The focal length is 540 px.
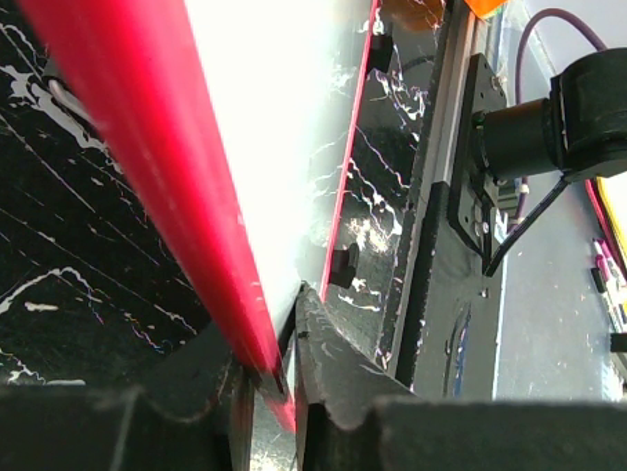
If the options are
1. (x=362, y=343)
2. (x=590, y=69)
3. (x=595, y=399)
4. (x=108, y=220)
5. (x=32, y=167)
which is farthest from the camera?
(x=595, y=399)

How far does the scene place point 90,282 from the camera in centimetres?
19.4

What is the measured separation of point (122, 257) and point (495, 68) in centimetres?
46.8

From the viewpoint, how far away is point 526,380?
1.709 ft

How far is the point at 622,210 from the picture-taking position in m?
0.83

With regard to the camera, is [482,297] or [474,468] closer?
[474,468]

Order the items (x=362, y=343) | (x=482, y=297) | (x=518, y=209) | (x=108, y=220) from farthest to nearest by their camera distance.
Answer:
(x=518, y=209) > (x=482, y=297) > (x=362, y=343) > (x=108, y=220)

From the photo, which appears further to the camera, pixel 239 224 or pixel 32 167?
pixel 32 167

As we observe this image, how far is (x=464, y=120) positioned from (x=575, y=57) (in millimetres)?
375

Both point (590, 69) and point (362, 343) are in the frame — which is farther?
point (590, 69)

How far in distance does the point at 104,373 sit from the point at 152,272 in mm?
44

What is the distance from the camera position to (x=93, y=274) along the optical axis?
0.20 metres

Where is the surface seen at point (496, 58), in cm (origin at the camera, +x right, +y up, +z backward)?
(18.8, 18.2, -56.2)

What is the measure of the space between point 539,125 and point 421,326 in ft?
0.64

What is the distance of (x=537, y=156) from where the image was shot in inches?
17.69

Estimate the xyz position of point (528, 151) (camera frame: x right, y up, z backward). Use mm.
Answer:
(176, 69, -451)

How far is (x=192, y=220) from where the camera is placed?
5.5 centimetres

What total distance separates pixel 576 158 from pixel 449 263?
128 millimetres

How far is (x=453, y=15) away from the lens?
19.50 inches

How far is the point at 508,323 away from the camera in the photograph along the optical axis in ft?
1.65

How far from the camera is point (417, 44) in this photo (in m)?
0.44

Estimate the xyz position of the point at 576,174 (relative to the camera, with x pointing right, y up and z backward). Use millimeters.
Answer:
(202, 47, -426)

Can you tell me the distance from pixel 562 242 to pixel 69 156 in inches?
24.11
